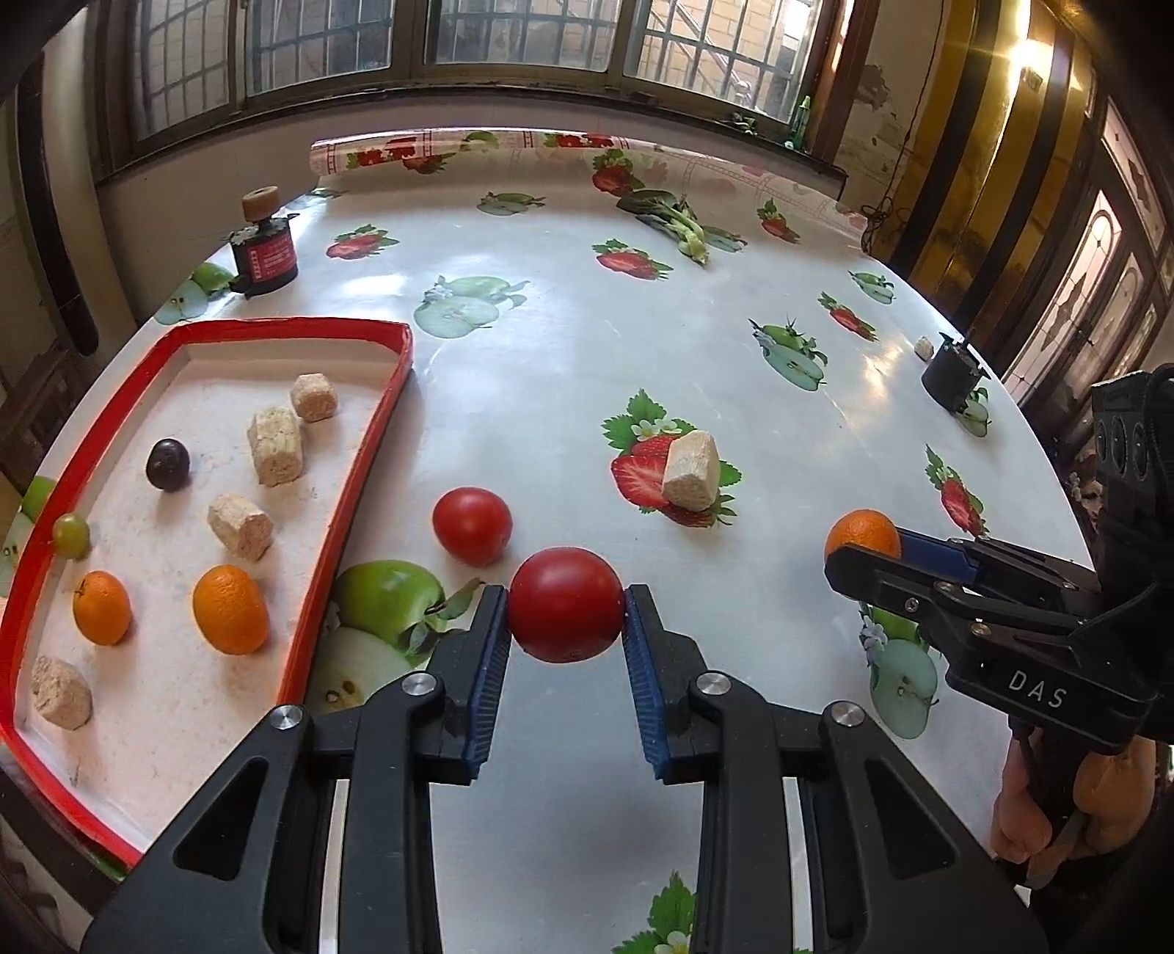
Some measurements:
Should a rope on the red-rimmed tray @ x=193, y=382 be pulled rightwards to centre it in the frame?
Yes
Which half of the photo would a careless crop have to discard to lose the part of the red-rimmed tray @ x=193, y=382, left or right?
Left
